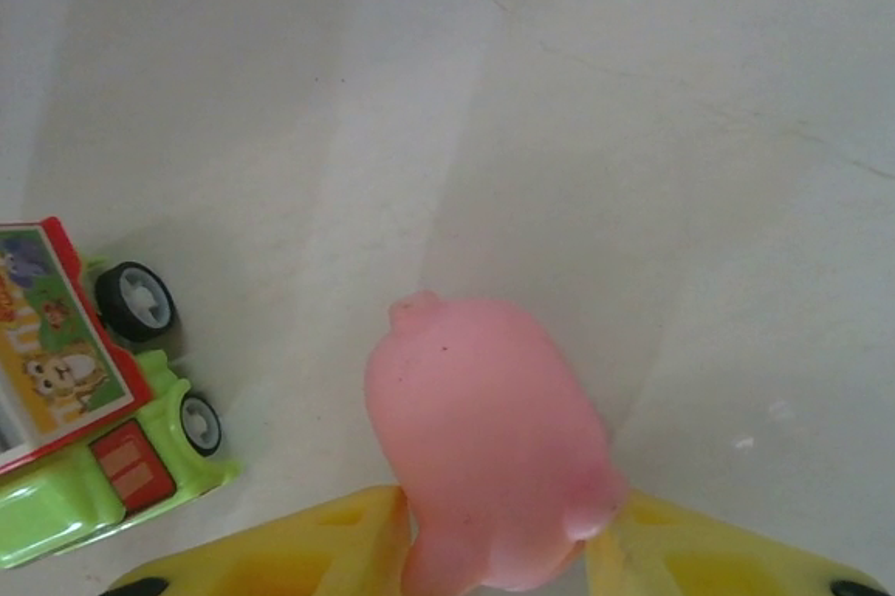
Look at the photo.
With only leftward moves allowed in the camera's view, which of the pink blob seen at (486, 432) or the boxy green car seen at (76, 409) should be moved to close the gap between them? the pink blob
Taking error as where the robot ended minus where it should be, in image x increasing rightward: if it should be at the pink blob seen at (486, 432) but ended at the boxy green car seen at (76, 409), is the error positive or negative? negative
